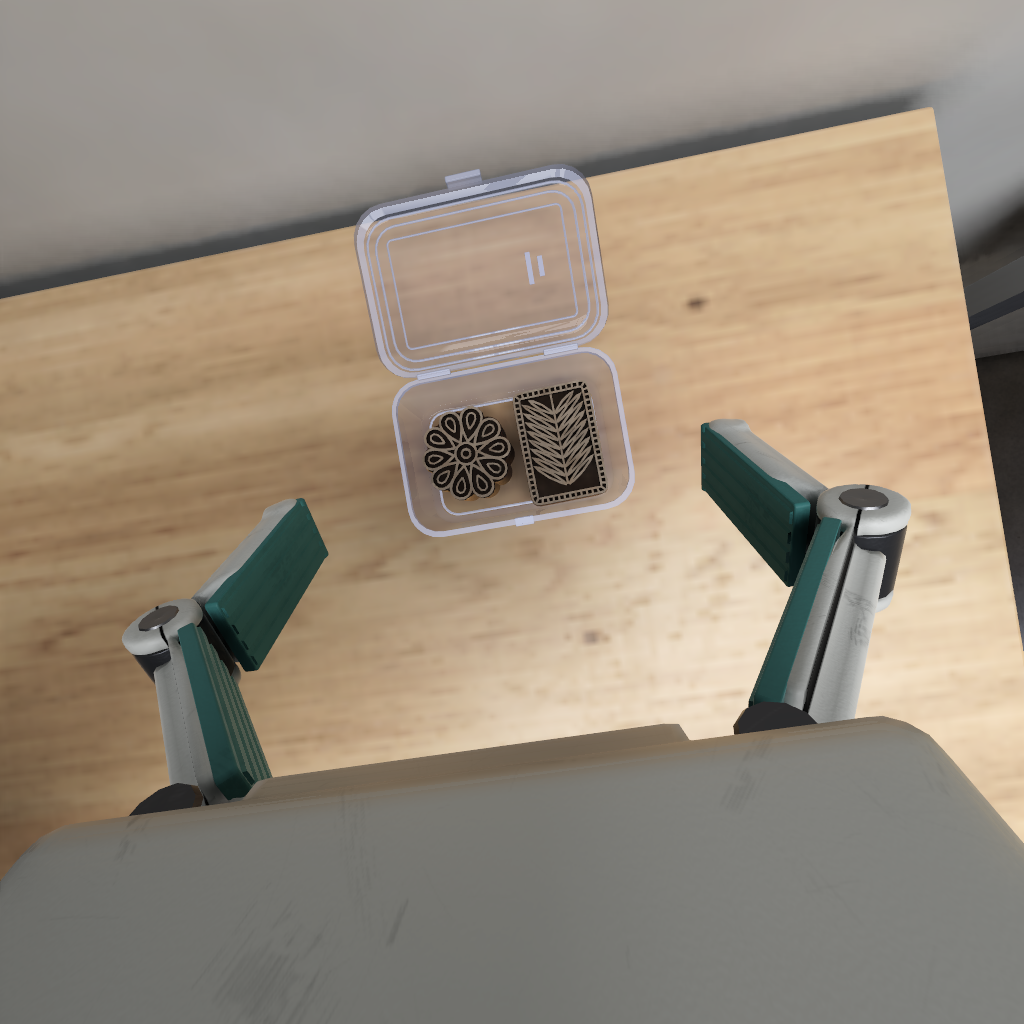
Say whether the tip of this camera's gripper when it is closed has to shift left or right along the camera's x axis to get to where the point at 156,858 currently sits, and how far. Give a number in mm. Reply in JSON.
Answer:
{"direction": "left", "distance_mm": 32}

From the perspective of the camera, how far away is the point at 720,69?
0.249 metres

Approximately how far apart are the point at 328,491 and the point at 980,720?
401 millimetres

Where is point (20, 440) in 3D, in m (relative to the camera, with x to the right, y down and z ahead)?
(-0.324, -0.047, 0.329)

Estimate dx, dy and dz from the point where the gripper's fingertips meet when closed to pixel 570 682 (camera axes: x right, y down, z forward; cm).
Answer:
(3.8, 10.8, 12.7)

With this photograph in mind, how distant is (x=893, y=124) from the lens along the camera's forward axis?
11.19 inches

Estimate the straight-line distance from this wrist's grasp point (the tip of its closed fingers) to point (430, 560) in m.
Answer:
0.146

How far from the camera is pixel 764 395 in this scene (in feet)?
0.951

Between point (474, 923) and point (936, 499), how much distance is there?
0.346m

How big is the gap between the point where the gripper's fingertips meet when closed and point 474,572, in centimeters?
14.0

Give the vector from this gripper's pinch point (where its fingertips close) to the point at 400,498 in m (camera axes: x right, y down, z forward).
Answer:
(-0.066, -0.003, 0.135)

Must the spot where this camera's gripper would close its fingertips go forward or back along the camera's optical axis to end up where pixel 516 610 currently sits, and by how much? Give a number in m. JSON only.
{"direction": "forward", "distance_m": 0.129}

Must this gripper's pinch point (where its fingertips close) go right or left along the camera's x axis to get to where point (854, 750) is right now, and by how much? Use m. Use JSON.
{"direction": "right", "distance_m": 0.035}

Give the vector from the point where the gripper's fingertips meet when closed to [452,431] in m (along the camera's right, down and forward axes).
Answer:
(-0.029, -0.038, 0.098)

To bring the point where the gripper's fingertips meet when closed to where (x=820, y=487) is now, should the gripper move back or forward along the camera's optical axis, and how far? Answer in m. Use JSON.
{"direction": "back", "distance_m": 0.055}

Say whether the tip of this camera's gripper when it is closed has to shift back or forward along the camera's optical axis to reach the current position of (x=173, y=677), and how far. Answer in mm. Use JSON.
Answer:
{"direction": "back", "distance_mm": 61}

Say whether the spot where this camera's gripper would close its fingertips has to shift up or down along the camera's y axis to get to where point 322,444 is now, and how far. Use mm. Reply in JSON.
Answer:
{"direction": "up", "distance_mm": 37}

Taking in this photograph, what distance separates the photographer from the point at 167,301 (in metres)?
0.320

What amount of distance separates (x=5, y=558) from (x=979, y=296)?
2.768 feet

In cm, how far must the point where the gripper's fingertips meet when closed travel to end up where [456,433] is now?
11.0
